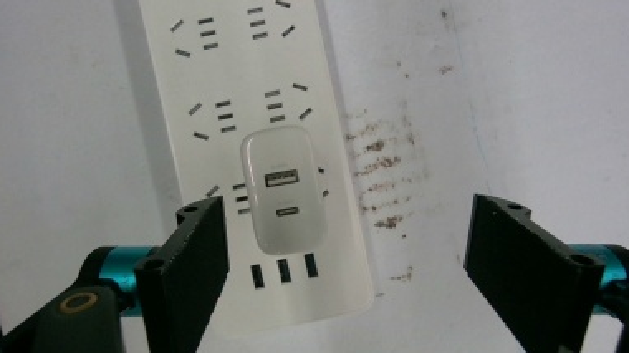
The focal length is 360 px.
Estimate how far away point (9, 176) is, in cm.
21.0
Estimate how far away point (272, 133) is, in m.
0.181
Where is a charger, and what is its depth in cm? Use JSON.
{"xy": [283, 191], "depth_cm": 18.3}
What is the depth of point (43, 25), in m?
0.206
